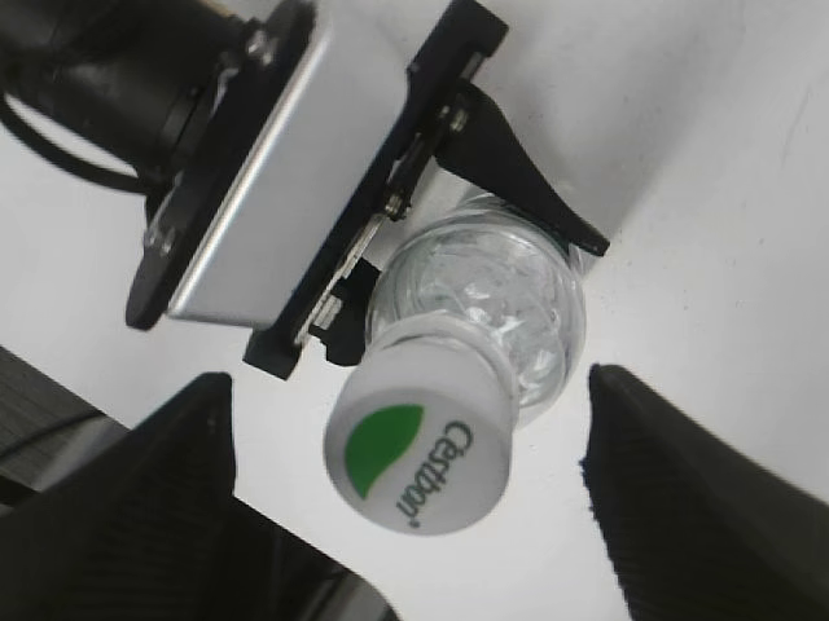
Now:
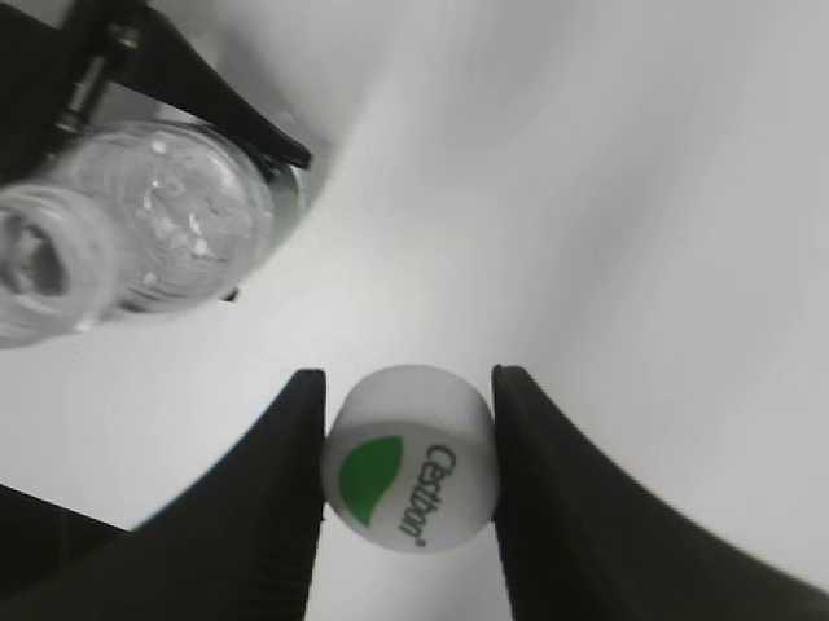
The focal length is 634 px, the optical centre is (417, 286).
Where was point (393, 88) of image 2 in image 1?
[694, 166]
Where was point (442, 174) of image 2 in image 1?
[736, 263]
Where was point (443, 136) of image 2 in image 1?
[745, 222]
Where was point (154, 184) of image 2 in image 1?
[502, 298]
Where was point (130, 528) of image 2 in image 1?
[344, 564]
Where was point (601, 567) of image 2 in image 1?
on the gripper
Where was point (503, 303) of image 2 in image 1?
[787, 414]
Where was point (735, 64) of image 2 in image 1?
out of view
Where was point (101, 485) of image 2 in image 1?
[326, 518]
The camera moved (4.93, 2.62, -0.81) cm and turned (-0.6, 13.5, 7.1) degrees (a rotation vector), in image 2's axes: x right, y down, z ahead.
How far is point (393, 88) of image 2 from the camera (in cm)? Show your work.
In image 1: (694, 166)
Lens distortion: small
With the camera's turn undone = (694, 166) rotated by (0.6, -13.5, -7.1) degrees = (515, 145)
Shift in x = 515 - 393 = 122 px
Pixels from centre = 515 - 417 = 98 px
Depth = (focal length × move right - pixels from centre × move ahead) / shift = (634 × 4.93 - 98 × (-0.81)) / 122 = (3125.62 - (-79.38)) / 122 = 3205 / 122 = 26.3 cm
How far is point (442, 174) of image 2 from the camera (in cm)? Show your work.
In image 1: (736, 263)
Lens distortion: small
With the camera's turn undone = (736, 263) rotated by (0.6, -13.5, -7.1) degrees = (561, 231)
Shift in x = 561 - 442 = 119 px
Pixels from centre = 561 - 417 = 144 px
Depth = (focal length × move right - pixels from centre × move ahead) / shift = (634 × 4.93 - 144 × (-0.81)) / 119 = (3125.62 - (-116.64)) / 119 = 3242.26 / 119 = 27.2 cm
